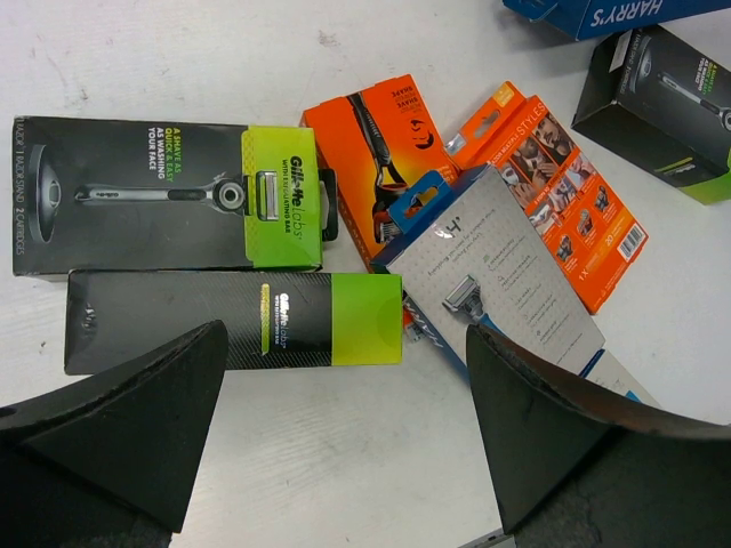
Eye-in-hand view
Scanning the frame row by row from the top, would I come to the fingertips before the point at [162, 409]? Yes.
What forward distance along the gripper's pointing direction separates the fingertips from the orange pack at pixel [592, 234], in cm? 20.1cm.
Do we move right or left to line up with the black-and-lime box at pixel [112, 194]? Left.
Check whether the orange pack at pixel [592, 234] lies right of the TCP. Yes.
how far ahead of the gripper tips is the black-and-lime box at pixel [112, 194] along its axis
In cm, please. 13.0cm.
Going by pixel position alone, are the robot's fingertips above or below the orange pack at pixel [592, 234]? Below.
